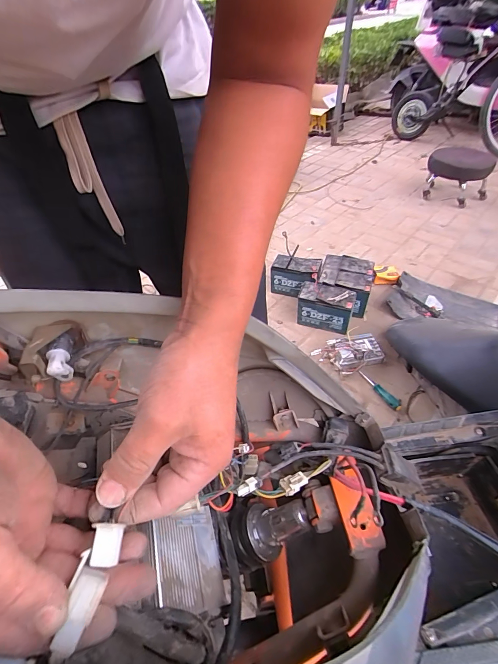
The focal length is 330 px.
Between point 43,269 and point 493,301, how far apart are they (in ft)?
3.932

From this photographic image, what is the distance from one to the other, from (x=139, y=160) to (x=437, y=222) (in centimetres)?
142.3

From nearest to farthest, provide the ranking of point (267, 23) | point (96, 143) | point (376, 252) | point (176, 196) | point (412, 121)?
point (267, 23)
point (96, 143)
point (176, 196)
point (376, 252)
point (412, 121)

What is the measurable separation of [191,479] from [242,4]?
317 millimetres

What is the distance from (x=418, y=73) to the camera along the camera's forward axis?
2124 mm

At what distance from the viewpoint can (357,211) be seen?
5.262 feet

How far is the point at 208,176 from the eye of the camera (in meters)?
0.244

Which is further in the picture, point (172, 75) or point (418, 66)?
point (418, 66)

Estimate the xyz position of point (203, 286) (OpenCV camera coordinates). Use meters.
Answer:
(-0.031, -0.031, 0.221)

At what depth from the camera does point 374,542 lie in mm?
291

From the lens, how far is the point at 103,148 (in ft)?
1.112

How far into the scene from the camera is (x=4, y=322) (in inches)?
10.57

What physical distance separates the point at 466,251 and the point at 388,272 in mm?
314

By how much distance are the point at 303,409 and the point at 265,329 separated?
146 millimetres

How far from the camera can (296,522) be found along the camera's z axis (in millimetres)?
346

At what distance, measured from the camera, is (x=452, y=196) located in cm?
144.5

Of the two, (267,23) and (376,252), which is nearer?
(267,23)

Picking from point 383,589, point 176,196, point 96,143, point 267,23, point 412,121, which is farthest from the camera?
point 412,121

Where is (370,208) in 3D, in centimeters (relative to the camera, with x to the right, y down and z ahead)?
(59.2, -60.1, 159.4)

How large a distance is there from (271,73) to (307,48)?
29 mm

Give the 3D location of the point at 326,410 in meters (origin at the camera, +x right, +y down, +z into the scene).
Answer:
(0.089, 0.090, 0.376)

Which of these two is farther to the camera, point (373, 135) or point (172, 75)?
point (373, 135)

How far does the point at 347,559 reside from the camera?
331mm
